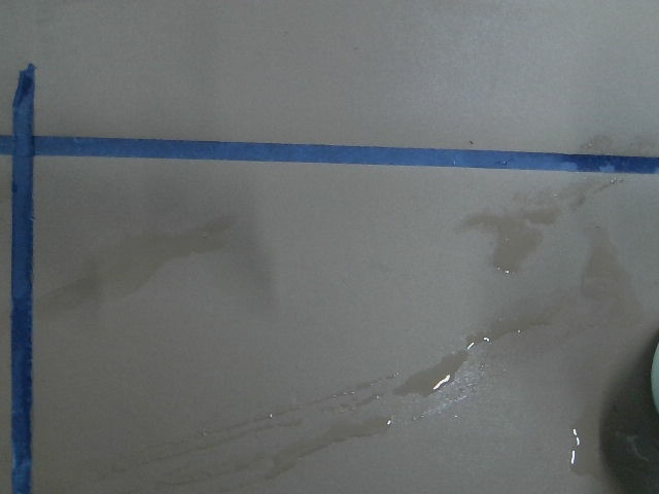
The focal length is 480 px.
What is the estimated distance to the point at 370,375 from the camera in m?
0.267

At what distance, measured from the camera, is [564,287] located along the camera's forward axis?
28.2 cm

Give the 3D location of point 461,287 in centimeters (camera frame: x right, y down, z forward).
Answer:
(7.5, 2.2, 27.4)

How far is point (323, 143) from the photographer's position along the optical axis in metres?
0.263

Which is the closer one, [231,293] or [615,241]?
[231,293]

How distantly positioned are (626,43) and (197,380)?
1.041 feet

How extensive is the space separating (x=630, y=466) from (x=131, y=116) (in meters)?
0.352

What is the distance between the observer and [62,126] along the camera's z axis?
24.5 cm

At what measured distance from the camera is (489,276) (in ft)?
0.906

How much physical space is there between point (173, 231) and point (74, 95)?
0.086 m

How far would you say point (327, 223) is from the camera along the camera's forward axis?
0.865 feet

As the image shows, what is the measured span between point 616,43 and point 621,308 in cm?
15.9

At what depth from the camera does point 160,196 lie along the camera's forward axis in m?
0.252

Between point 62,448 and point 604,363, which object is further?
point 604,363

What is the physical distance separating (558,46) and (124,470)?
0.339m

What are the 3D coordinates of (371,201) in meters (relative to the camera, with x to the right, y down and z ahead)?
(0.023, -0.027, 0.267)

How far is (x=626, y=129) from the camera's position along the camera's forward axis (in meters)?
0.287

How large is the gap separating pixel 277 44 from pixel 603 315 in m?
0.245

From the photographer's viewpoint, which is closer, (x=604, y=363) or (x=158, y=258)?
(x=158, y=258)

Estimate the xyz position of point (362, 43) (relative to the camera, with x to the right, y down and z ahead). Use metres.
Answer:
(0.018, -0.114, 0.266)

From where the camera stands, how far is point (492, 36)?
0.276 meters
